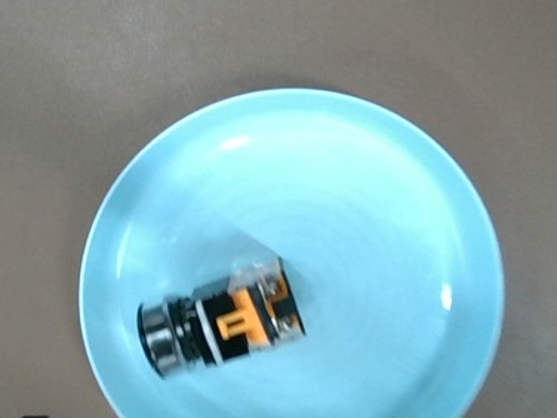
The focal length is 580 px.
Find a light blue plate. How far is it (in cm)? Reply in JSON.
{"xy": [316, 178], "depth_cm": 26.0}
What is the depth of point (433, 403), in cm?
26.8
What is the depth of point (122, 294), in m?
0.264
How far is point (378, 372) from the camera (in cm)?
27.4
